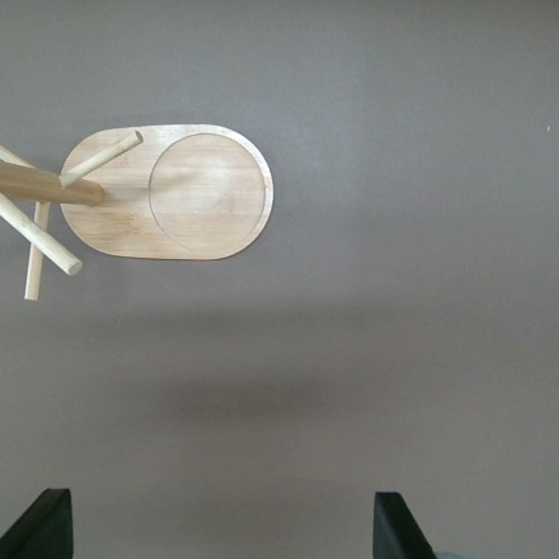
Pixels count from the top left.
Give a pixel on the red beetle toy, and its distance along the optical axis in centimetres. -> Not visible
whats the distance gripper tips -> the rack near (168, 196)
Give it in centimetres. -> 41.2 centimeters
